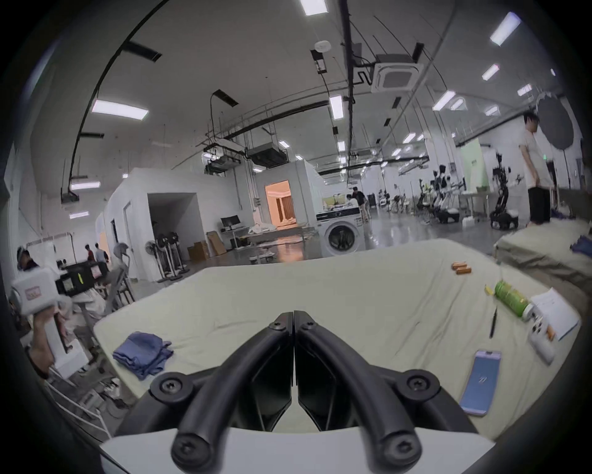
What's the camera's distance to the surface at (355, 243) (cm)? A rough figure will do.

~225 cm

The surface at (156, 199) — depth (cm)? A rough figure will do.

~440 cm

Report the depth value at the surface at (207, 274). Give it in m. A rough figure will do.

~1.29 m

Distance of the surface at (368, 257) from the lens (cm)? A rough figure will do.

~100 cm

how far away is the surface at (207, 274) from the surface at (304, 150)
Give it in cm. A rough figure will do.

~936 cm

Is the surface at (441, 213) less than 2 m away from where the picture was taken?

No

